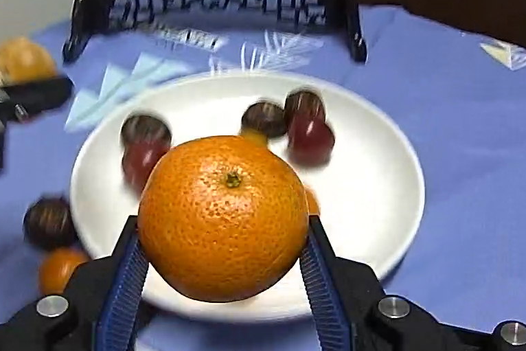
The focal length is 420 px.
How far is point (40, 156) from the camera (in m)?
0.36
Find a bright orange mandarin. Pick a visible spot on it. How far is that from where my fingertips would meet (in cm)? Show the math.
Where the fingertips would meet: pixel (229, 236), depth ≈ 12.9 cm
Bright orange mandarin: pixel (223, 219), depth ≈ 9.5 cm
Forward = object depth − fingertip depth = 9.5 − 12.9 = -3.4 cm
Right of the fingertips ≈ -0.2 cm
Down from the fingertips ≈ -1.4 cm
Distance = √(forward² + right² + down²) = √((-3.4)² + (-0.2)² + (-1.4)²) = 3.7 cm
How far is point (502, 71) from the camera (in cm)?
47.1
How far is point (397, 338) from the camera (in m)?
0.06
